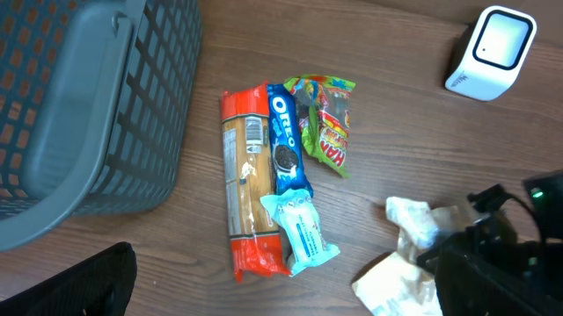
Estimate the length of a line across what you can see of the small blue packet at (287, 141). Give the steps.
Physical size ≈ 17.3 cm
Edges: (280, 85), (294, 189)
Size in the image = √((294 - 280)² + (189 - 85)²) = 105 px
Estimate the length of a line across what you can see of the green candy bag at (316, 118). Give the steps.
Physical size ≈ 13.6 cm
Edges: (314, 157), (320, 75)
Size in the image = √((320 - 314)² + (157 - 75)²) = 82 px
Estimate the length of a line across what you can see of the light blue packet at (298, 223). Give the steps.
Physical size ≈ 11.3 cm
Edges: (286, 191), (316, 265)
Size in the image = √((316 - 286)² + (265 - 191)²) = 80 px
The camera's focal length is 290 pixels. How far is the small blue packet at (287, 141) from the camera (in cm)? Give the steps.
Distance = focal length · physical size / size in the image = 290 · 17.3 / 105 = 47.8 cm
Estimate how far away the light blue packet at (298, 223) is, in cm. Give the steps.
Distance = focal length · physical size / size in the image = 290 · 11.3 / 80 = 41.0 cm
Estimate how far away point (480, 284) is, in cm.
7.2
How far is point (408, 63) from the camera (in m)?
0.526
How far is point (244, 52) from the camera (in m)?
0.525
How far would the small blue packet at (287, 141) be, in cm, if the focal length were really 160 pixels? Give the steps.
Distance = focal length · physical size / size in the image = 160 · 17.3 / 105 = 26.4 cm
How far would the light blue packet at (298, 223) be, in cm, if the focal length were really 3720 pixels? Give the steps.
Distance = focal length · physical size / size in the image = 3720 · 11.3 / 80 = 525.5 cm
